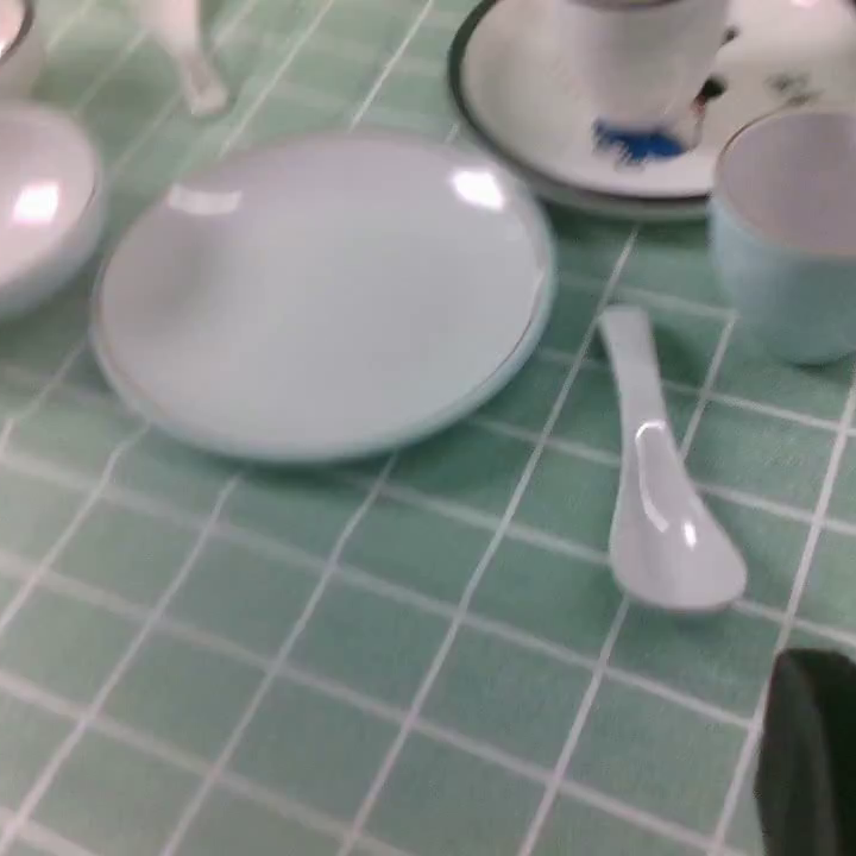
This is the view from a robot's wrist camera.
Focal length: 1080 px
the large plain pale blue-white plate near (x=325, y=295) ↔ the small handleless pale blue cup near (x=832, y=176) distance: 193 mm
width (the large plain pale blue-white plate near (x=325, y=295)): 180 mm
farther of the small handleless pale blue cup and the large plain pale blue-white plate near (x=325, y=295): the large plain pale blue-white plate
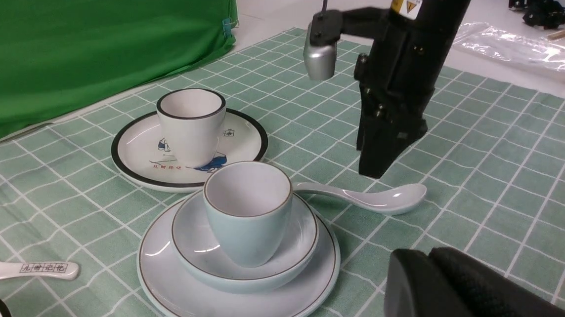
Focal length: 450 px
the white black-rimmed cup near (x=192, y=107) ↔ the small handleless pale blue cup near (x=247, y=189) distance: 168 mm
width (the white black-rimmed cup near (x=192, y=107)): 67 mm
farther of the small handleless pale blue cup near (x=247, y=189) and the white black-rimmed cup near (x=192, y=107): the white black-rimmed cup
